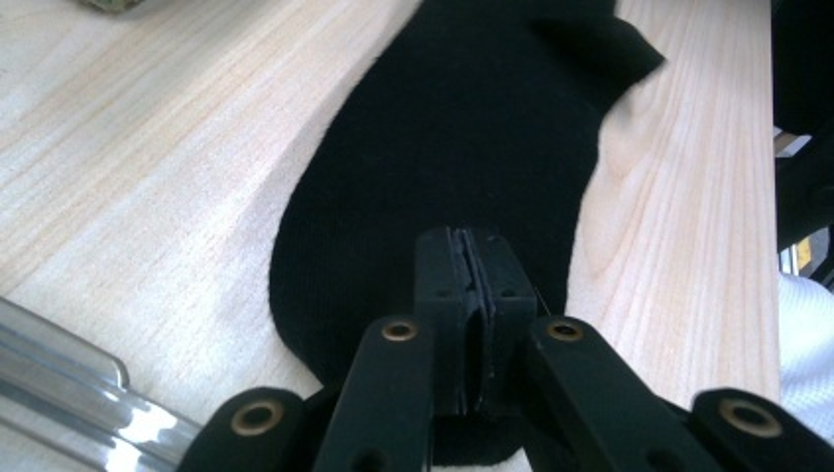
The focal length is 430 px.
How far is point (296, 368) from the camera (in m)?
0.090
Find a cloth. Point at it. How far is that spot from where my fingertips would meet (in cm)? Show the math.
Where the fingertips would meet: pixel (454, 264), depth ≈ 11.4 cm
Cloth: pixel (459, 146), depth ≈ 13.6 cm
Ahead = object depth − fingertip depth = 13.6 − 11.4 = 2.2 cm
Right of the fingertips ≈ 0.4 cm
Down from the fingertips ≈ -3.6 cm
Distance = √(ahead² + right² + down²) = √(2.2² + 0.4² + (-3.6)²) = 4.2 cm
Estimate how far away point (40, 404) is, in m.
0.078
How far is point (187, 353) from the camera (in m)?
0.090
